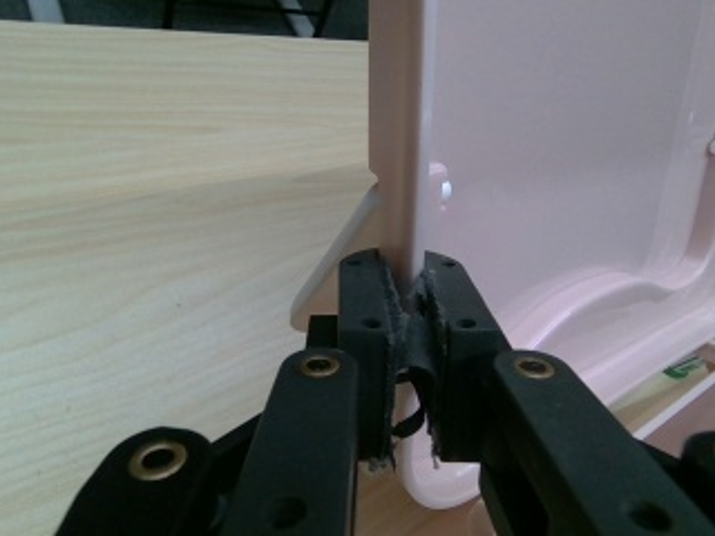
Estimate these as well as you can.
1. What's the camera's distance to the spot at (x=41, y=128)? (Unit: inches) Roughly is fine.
Approx. 12 inches.
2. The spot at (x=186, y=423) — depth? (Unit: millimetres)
Approx. 233 millimetres.
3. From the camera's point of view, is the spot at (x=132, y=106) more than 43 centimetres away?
No.
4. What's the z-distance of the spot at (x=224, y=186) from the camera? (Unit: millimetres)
Approx. 324 millimetres.
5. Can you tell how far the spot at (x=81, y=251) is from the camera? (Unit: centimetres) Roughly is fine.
Approx. 26 centimetres.
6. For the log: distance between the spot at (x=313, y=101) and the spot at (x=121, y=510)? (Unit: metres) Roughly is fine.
Approx. 0.40 metres.
